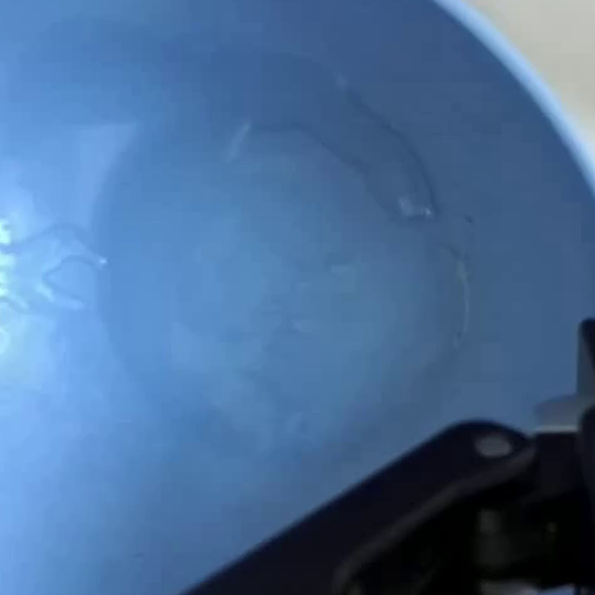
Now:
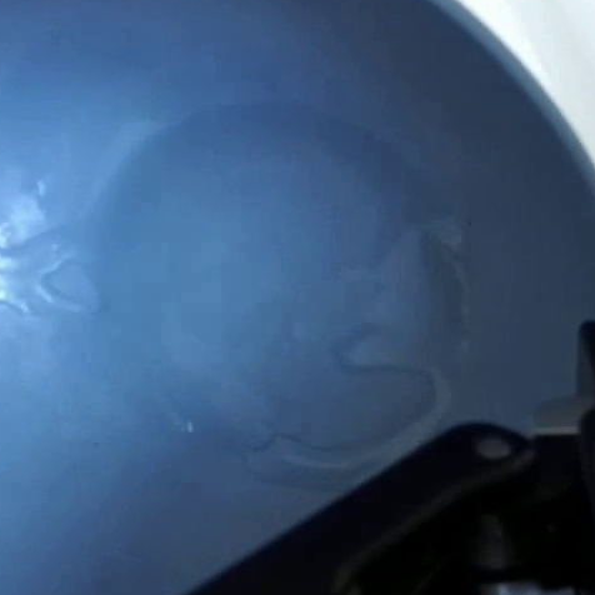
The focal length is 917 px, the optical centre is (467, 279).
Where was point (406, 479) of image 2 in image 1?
on the gripper
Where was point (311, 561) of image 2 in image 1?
on the gripper
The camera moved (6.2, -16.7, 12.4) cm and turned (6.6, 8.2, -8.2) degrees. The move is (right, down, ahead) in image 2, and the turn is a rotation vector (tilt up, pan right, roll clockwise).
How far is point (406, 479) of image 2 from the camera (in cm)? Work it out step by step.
Match in image 1: it moves with the camera, so can't triangulate
Estimated depth ≈ 11.3 cm
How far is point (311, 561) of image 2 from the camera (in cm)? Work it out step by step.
Match in image 1: it moves with the camera, so can't triangulate
Estimated depth ≈ 9.8 cm
